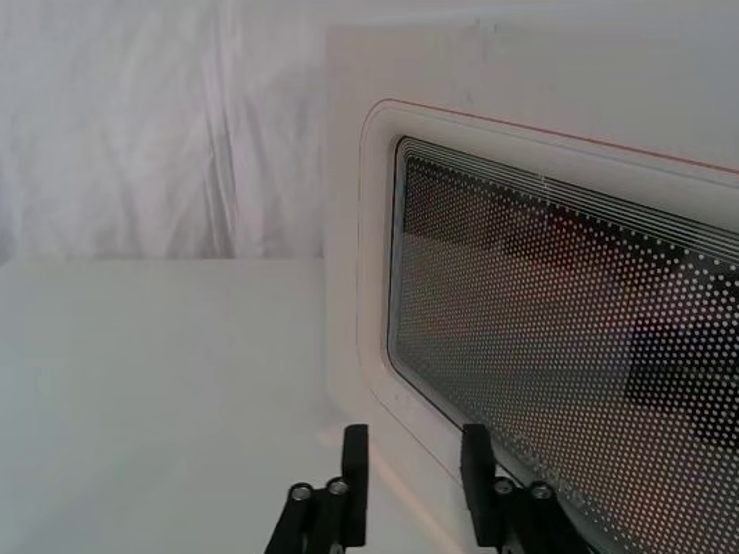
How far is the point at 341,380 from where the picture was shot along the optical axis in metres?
0.338

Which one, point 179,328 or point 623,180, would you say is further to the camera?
point 179,328

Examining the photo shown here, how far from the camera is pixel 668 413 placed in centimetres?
16.5

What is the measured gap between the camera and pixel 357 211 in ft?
0.940

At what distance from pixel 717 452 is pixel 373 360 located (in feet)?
0.592

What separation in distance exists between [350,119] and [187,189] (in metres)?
0.433

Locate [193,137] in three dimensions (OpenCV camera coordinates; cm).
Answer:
(-20.2, -16.1, 63.0)

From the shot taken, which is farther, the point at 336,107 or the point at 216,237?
the point at 216,237

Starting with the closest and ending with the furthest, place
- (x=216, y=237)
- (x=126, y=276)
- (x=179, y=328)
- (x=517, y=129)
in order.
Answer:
(x=517, y=129), (x=179, y=328), (x=126, y=276), (x=216, y=237)

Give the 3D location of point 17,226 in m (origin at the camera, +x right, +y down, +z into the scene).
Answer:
(-0.417, -0.060, 0.655)

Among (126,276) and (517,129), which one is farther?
(126,276)

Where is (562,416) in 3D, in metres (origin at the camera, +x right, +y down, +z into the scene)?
(0.071, 0.051, 0.201)

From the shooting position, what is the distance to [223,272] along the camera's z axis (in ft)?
1.930

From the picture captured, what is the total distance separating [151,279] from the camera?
1.868 ft

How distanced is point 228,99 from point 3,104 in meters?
0.244

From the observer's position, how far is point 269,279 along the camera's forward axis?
1.887 ft

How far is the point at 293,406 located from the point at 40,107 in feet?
1.555

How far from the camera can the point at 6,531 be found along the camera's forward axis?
0.288 metres

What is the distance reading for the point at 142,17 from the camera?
0.581 metres

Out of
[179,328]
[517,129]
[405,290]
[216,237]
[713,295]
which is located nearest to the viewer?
[713,295]

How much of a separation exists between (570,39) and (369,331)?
0.184 m

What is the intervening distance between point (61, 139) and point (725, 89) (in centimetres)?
66.2

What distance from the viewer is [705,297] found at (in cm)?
15.0
